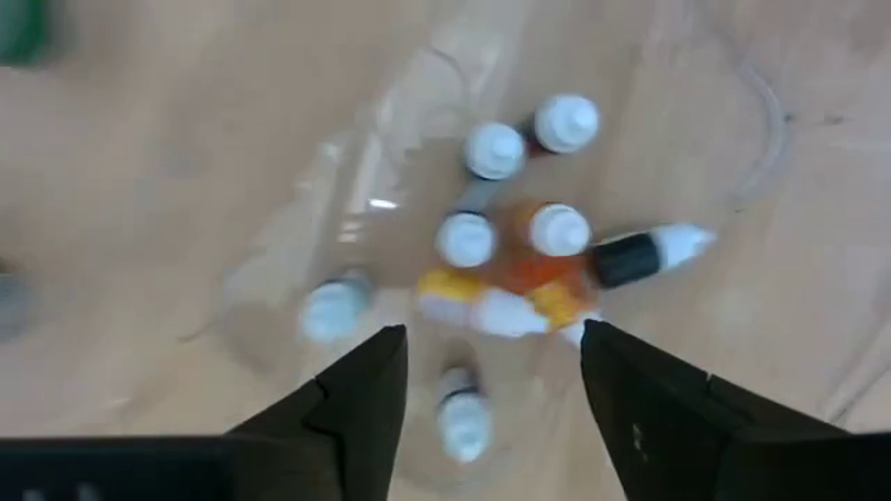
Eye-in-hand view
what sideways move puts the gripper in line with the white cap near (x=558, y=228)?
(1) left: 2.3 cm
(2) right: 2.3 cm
(2)
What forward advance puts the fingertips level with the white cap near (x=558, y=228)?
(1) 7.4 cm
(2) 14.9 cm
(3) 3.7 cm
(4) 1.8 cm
(3)
